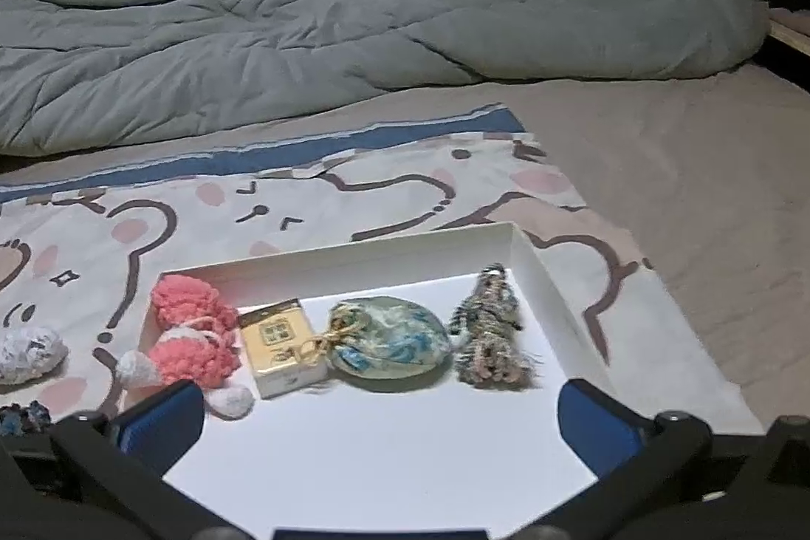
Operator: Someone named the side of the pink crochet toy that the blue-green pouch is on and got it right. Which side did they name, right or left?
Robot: right
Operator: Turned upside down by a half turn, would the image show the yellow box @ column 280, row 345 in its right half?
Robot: yes
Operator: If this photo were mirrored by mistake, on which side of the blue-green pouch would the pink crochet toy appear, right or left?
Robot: right
